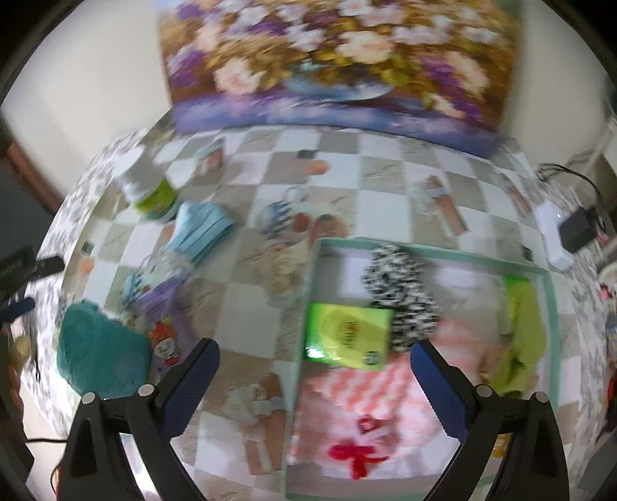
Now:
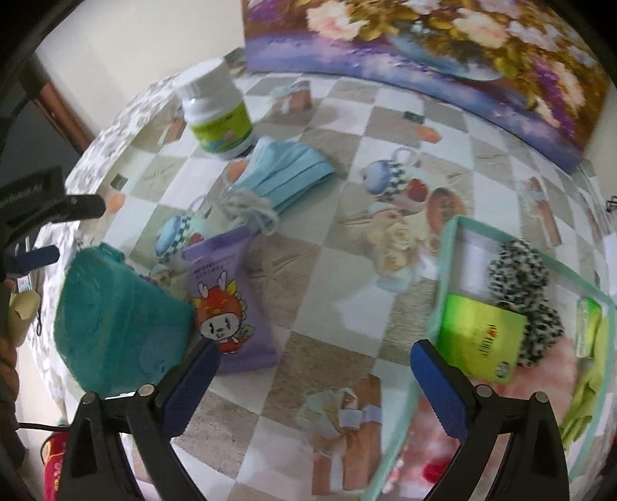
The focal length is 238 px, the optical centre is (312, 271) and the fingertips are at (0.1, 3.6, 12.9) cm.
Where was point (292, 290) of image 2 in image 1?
[210, 318]
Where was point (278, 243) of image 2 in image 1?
[200, 285]
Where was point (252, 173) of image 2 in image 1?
[176, 235]
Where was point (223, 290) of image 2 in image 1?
[163, 322]
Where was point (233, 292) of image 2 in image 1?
[168, 323]
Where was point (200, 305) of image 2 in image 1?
[152, 335]
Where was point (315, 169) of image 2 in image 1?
[218, 224]
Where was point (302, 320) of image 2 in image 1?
[219, 337]
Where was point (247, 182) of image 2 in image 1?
[173, 243]
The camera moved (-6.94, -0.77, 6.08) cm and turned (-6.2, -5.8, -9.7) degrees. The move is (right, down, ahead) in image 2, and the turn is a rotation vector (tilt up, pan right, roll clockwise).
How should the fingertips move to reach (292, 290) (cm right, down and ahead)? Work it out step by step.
Same point in image 1: (210, 318)
Lens distortion: too large to triangulate
Estimated depth ≈ 17.1 cm
Right of the camera = (x − centre x) × depth / focal length = (292 − 312) × 17.1 / 238 = -1.4 cm
Down from the camera = (y − centre y) × depth / focal length = (290 − 271) × 17.1 / 238 = 1.4 cm
From the fingertips = (right, down, depth) − fingertips = (-1.4, 1.4, 17.1) − (0.1, 3.6, 12.9) = (-1.5, -2.2, 4.2) cm
Is that point where the fingertips would close? no
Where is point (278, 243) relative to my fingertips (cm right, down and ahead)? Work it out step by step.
Same point in image 1: (200, 285)
Lens distortion: too large to triangulate
Estimated depth ≈ 18.4 cm
Right of the camera = (x − centre x) × depth / focal length = (278 − 312) × 18.4 / 238 = -2.6 cm
Down from the camera = (y − centre y) × depth / focal length = (243 − 271) × 18.4 / 238 = -2.2 cm
From the fingertips = (right, down, depth) − fingertips = (-2.6, -2.2, 18.4) − (0.1, 3.6, 12.9) = (-2.7, -5.8, 5.5) cm
Is that point where the fingertips would close? no
